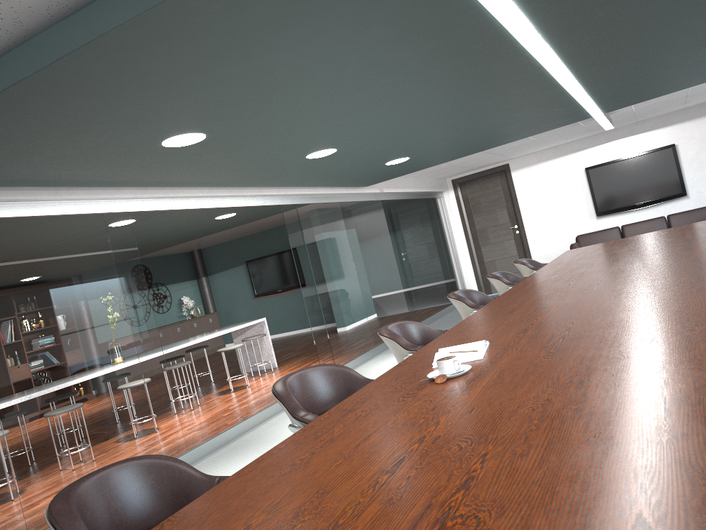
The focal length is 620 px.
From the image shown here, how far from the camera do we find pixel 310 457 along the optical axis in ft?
4.86

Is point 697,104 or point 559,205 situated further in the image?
point 559,205

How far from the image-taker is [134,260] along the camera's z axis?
175 inches

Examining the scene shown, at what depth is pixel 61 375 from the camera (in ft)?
12.3

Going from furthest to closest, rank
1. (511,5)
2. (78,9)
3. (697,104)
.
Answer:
1. (697,104)
2. (511,5)
3. (78,9)

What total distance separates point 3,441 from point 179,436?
4.30ft

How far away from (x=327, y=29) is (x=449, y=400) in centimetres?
151

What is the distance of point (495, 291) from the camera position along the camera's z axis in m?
10.9

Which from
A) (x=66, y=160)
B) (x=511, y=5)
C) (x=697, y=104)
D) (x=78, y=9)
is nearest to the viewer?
(x=78, y=9)

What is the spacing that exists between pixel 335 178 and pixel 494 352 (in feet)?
14.7

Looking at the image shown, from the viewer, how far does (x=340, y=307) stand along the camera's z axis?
6.91m

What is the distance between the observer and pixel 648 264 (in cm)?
368

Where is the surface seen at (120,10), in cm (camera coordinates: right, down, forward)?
(-73, -80, 195)

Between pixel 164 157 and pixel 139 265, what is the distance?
1.04m

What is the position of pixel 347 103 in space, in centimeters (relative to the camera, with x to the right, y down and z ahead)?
(-3, -93, 358)

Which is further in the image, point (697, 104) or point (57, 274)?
point (697, 104)

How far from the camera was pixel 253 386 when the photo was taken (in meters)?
7.33

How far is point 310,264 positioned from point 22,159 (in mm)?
3681

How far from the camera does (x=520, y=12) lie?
273 cm

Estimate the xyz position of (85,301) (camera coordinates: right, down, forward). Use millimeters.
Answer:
(-1729, 237, 4008)

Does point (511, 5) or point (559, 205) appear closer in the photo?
point (511, 5)

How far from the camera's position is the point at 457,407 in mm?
1598

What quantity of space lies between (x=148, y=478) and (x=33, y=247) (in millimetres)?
2595
